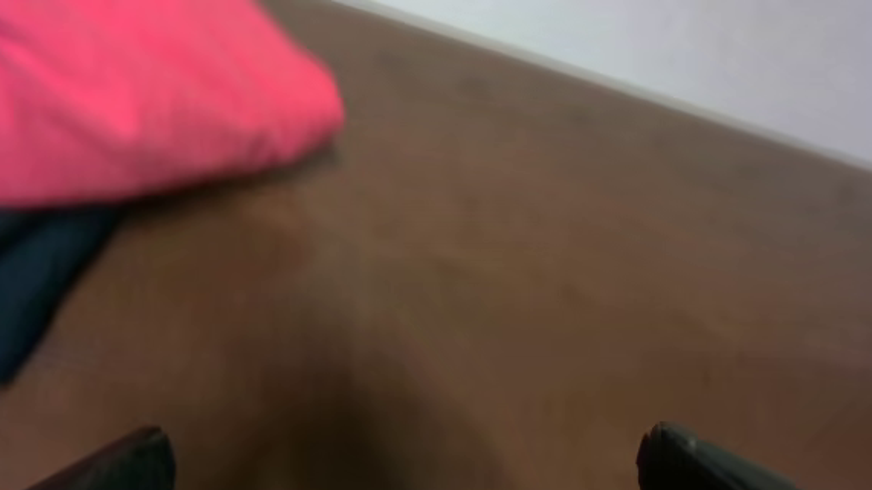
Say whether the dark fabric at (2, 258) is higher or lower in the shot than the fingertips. higher
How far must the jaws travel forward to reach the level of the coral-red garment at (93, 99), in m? approx. 0.143m
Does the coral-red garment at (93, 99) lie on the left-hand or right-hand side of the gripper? left
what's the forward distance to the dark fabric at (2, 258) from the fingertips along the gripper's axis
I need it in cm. approx. 11.5cm
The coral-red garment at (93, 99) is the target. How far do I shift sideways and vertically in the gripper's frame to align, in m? left: 0.130m, up: 0.048m
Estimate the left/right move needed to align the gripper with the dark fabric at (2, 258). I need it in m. left: 0.169m
